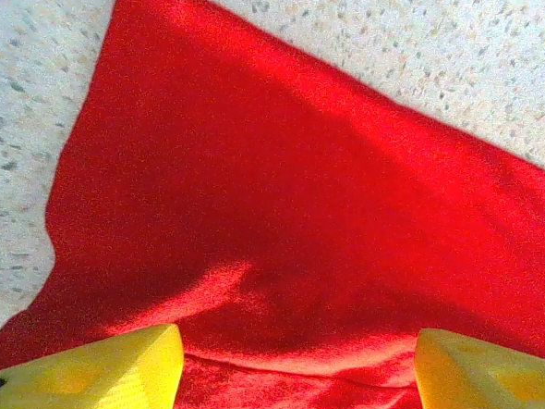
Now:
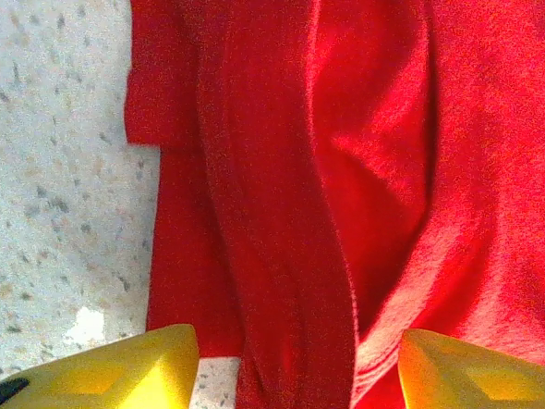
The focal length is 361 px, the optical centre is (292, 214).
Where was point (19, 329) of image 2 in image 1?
out of view
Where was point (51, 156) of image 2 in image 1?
out of view
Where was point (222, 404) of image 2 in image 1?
out of view
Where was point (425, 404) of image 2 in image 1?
on the gripper
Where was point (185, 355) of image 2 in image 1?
on the gripper
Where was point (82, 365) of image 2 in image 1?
on the gripper
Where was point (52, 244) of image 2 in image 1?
out of view
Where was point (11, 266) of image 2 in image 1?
out of view
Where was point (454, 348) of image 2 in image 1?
on the gripper
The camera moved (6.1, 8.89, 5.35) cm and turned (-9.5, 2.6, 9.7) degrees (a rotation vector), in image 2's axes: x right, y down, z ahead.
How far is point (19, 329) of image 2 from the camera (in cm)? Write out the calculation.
Match in image 1: out of view, so can't triangulate
Depth by eye ≈ 10.9 cm
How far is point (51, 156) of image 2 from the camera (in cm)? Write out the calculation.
Match in image 1: out of view, so can't triangulate
Depth by eye ≈ 10.3 cm
